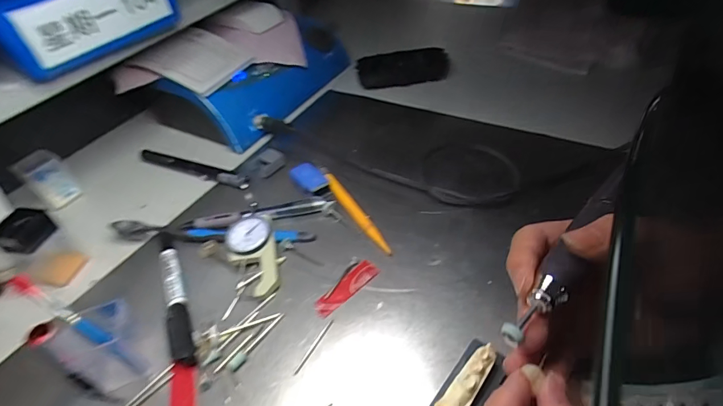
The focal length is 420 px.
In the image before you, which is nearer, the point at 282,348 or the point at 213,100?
the point at 282,348

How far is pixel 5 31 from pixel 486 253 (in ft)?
1.244

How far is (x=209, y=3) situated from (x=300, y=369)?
0.396m

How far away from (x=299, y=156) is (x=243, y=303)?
20.1 cm

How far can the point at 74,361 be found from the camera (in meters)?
0.257

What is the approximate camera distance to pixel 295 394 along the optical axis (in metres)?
0.261

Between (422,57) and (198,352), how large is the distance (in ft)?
1.422

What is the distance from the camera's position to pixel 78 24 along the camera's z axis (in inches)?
12.37

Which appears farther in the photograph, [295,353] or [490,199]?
[490,199]

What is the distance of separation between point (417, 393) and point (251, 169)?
10.60 inches

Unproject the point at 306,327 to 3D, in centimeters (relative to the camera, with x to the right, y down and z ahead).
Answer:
(-3.9, 8.8, 29.4)

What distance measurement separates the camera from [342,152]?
17.09 inches

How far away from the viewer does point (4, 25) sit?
0.930 feet

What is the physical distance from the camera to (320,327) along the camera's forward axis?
0.292 metres

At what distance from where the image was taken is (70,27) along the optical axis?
0.311 meters

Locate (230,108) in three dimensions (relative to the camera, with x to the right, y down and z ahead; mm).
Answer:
(-138, -100, 439)

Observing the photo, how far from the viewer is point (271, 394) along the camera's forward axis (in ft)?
0.857

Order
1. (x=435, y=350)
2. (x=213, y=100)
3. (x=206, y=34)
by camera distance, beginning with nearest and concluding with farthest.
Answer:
(x=435, y=350) < (x=213, y=100) < (x=206, y=34)

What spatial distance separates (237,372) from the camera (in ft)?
0.898

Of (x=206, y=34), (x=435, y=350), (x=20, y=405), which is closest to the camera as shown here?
(x=435, y=350)

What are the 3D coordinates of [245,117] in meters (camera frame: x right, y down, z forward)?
(-0.127, -0.094, 0.454)

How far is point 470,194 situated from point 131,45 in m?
0.324

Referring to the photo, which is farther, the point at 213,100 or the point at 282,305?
the point at 213,100
